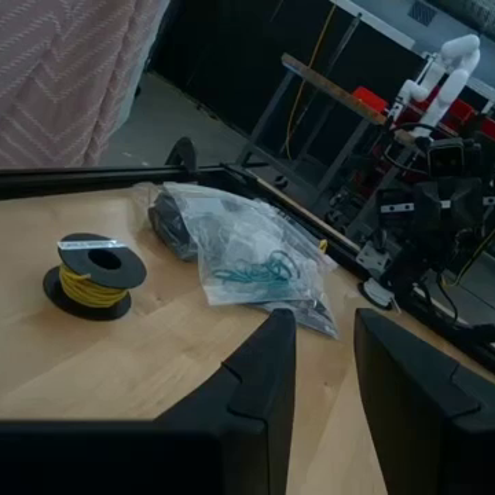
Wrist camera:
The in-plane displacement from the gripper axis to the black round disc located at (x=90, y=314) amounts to 15.7 centimetres to the left and 10.0 centimetres down.
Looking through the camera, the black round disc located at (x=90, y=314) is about 32.7 centimetres away.
